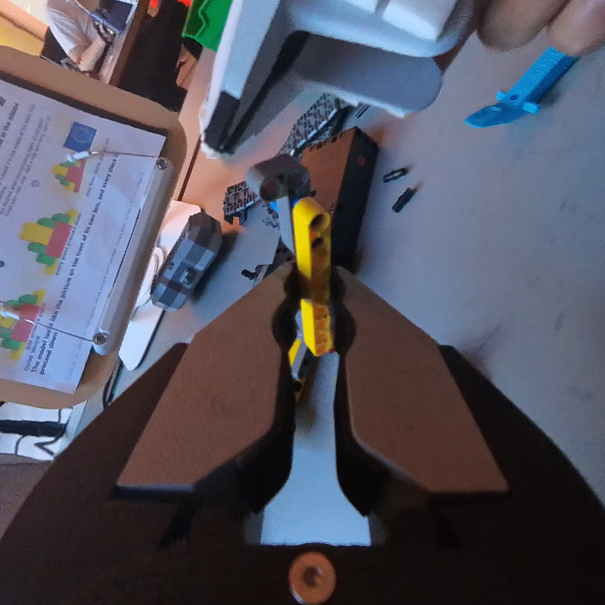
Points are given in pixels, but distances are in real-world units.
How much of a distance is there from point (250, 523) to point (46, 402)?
25.1cm

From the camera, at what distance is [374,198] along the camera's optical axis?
26.2 cm

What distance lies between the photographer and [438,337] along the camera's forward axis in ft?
0.635

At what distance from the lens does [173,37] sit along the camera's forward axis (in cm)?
199.5

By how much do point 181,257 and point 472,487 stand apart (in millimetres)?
365

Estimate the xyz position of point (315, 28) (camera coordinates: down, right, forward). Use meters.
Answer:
(-0.076, 0.004, 0.110)

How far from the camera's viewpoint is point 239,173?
0.447 m

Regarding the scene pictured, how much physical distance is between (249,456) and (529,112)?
20.6 cm

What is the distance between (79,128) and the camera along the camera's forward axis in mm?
420

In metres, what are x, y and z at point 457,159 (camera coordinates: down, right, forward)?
(-0.081, 0.089, 0.219)

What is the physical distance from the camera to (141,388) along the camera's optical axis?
0.084m

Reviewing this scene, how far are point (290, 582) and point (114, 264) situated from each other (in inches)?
15.99

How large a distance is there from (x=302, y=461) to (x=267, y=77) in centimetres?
20.3

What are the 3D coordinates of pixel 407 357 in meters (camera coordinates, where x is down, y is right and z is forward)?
(0.013, 0.025, 0.090)

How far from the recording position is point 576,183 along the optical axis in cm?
16.5

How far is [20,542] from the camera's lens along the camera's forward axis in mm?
58

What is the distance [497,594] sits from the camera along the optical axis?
47 millimetres
